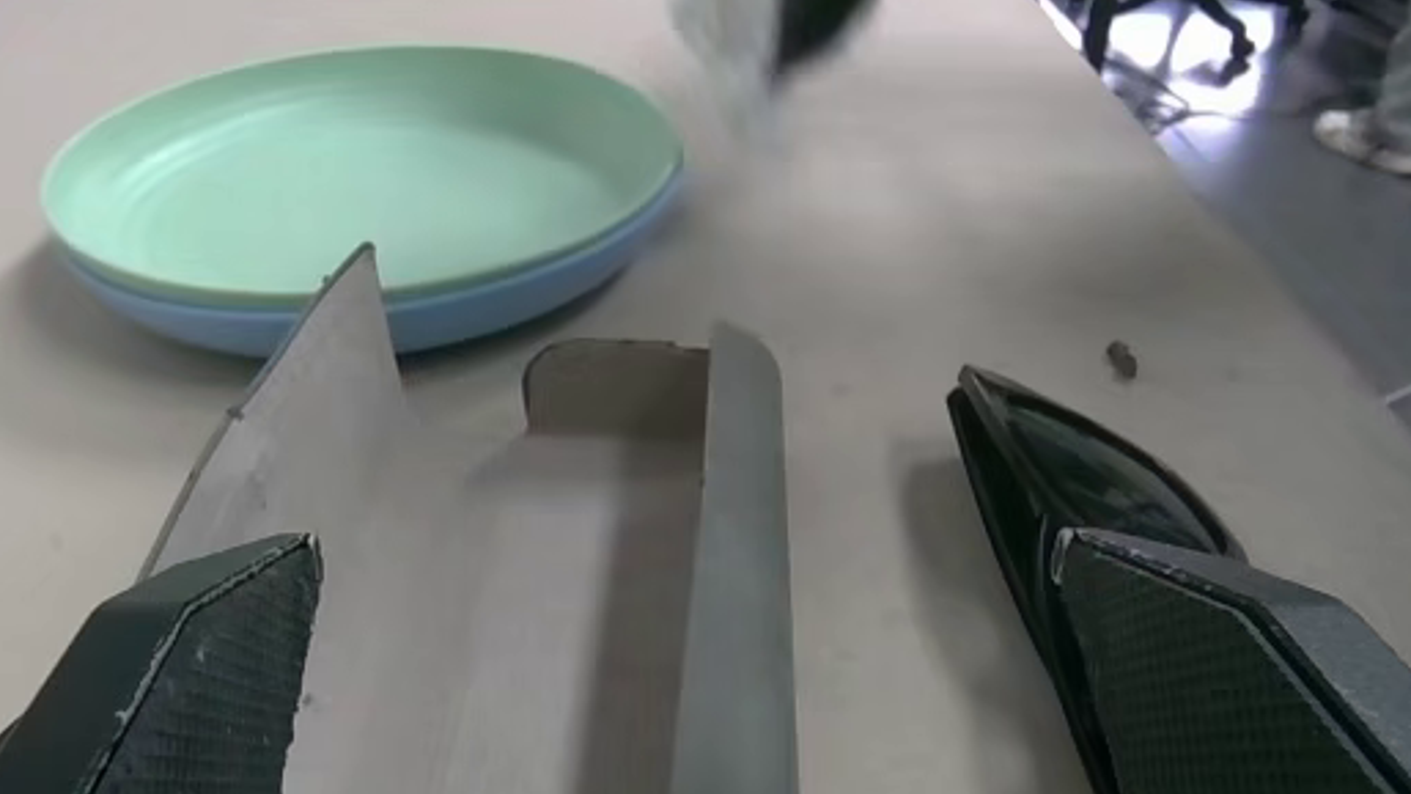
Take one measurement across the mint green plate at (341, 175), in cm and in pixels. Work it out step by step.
Real span ≈ 17.5 cm
Edge pixels: (45, 200), (680, 147)
Span in pixels = √((680 - 45)² + (200 - 147)²) = 637 px
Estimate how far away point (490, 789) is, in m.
0.166
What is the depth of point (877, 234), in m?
0.308
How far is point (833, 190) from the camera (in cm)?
33.0
